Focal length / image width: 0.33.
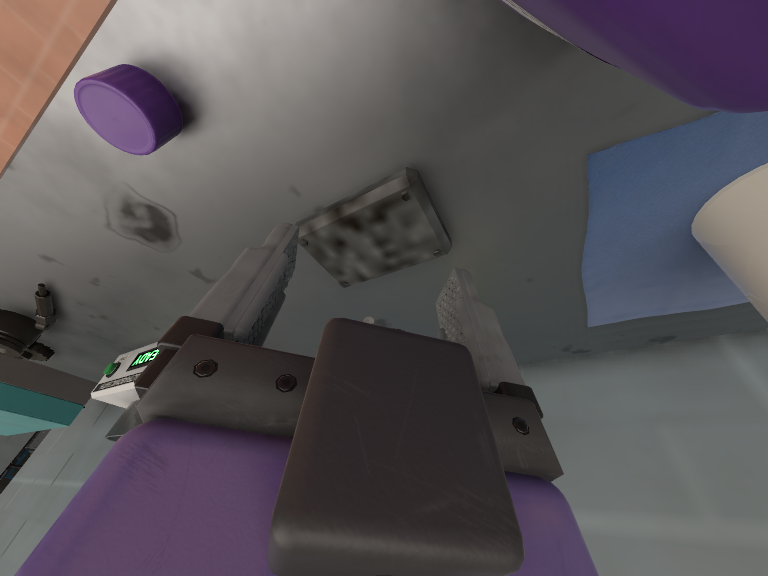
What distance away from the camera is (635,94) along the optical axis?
8.56 inches

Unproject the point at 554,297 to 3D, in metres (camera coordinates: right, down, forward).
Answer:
(0.245, 0.014, 0.403)

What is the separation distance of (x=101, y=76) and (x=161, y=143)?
0.05 m

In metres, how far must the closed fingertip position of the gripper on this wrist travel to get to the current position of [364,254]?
0.17

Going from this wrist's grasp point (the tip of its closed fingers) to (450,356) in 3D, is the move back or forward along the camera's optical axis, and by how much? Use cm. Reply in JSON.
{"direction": "back", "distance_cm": 10.2}

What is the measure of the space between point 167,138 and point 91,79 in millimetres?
53

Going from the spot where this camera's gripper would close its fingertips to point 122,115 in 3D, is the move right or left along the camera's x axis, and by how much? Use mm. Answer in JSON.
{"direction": "left", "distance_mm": 201}

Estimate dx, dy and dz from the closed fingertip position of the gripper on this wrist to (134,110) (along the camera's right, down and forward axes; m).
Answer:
(-0.189, -0.127, 0.061)

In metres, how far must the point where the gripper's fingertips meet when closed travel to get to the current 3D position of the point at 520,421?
0.10

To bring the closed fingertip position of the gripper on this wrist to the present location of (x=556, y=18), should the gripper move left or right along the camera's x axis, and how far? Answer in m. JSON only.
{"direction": "right", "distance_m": 0.052}

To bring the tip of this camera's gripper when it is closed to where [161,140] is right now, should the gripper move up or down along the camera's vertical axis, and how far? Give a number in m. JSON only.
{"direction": "up", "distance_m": 0.116}

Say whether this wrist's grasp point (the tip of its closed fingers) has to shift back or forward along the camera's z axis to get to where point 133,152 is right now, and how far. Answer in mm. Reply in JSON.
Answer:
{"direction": "forward", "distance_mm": 87}

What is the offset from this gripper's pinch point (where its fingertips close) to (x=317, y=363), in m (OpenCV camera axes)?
(-0.005, 0.024, -0.110)

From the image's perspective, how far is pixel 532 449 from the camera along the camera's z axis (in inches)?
2.73

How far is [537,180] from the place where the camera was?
275 mm

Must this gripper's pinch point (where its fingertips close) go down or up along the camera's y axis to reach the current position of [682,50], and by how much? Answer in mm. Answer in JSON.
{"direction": "up", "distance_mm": 31}

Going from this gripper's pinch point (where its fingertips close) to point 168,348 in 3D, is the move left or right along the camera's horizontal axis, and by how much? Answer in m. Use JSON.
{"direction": "left", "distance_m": 0.051}

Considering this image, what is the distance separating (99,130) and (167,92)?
6.3 centimetres

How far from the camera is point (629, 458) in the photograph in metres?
0.42

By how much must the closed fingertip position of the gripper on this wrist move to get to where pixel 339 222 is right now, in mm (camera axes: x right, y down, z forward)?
(-41, -58, 139)
